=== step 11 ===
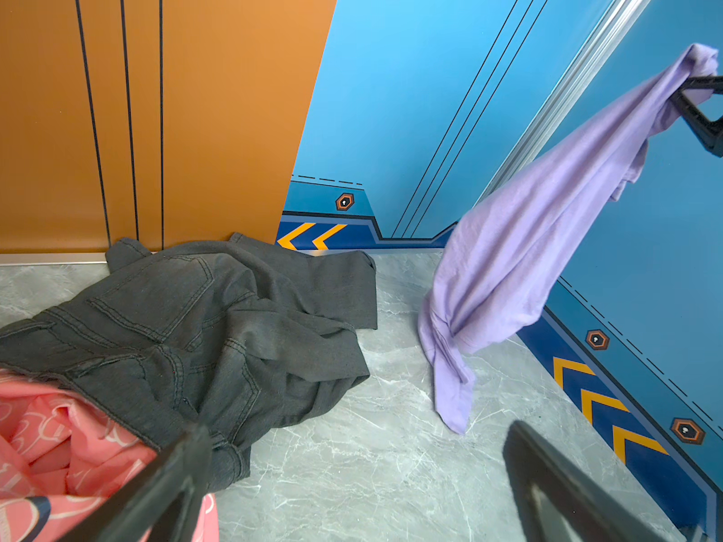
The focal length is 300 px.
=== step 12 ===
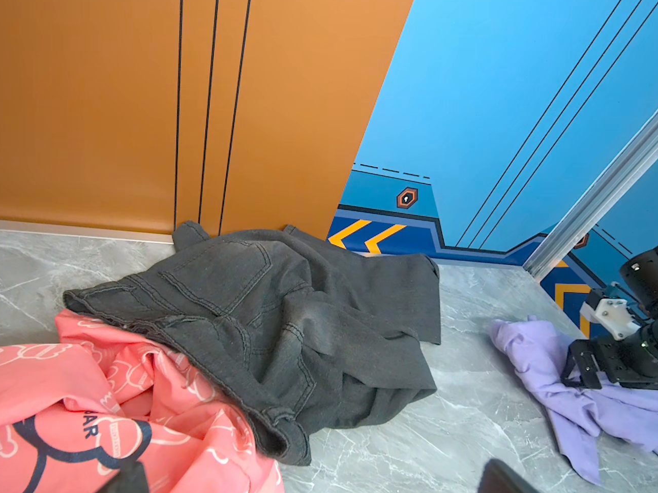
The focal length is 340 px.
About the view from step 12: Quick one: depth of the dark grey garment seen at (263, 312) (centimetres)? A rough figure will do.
43 cm
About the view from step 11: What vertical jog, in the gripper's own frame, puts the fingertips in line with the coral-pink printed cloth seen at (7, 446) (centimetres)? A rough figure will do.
down: 13 cm
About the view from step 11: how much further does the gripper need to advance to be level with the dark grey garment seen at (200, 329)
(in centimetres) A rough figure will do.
25 cm
